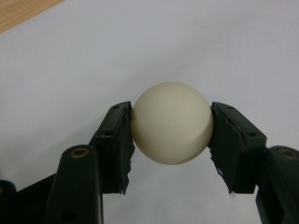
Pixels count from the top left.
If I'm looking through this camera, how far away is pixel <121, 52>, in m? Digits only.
0.227
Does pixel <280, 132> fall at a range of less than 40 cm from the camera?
Yes
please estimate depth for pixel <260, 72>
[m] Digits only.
0.218
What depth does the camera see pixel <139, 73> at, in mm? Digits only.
219
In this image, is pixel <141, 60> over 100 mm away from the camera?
Yes
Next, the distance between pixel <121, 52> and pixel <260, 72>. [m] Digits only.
0.153
